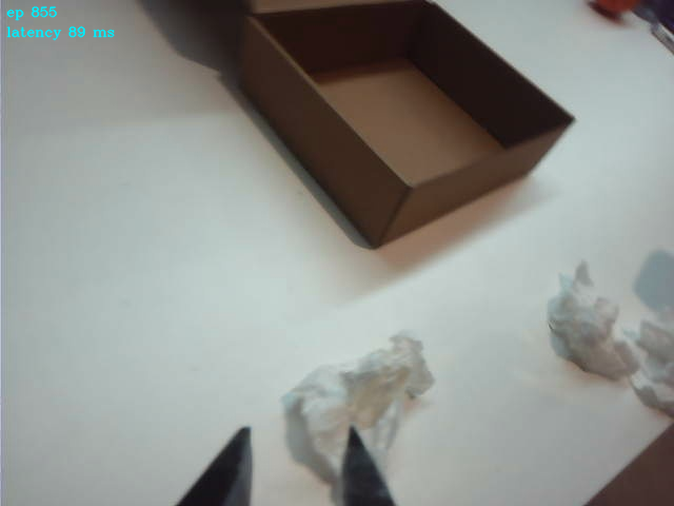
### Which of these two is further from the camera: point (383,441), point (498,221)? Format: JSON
{"estimate": "point (498,221)"}

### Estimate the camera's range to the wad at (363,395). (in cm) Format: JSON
{"estimate_cm": 23.7}

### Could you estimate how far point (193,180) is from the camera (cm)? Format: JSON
{"estimate_cm": 31.8}

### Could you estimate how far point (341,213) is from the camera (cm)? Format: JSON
{"estimate_cm": 34.1}

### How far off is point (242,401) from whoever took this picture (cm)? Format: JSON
{"estimate_cm": 24.2}

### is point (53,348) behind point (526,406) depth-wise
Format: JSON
{"estimate": false}

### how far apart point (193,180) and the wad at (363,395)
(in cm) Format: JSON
{"estimate_cm": 18.1}

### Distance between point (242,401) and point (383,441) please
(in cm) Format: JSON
{"estimate_cm": 7.3}

